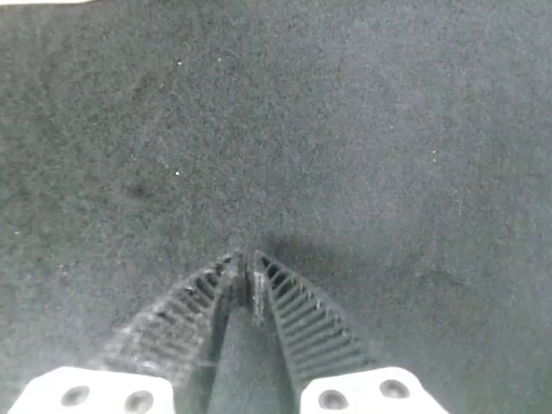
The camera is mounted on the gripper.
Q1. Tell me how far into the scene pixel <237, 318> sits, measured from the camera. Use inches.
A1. The z-distance from the camera to pixel <237, 318> is 5.3 inches.

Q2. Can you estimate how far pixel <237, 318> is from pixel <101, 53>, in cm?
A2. The direct distance between pixel <101, 53> and pixel <237, 318> works out to 10.5 centimeters.

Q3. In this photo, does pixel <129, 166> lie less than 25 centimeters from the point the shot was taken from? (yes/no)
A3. yes

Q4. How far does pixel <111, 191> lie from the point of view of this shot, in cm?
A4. From where the picture was taken, pixel <111, 191> is about 13.6 centimeters away.

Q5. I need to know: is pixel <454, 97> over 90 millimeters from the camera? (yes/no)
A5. yes

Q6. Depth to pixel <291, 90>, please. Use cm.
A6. Pixel <291, 90> sits 14.5 centimeters from the camera.

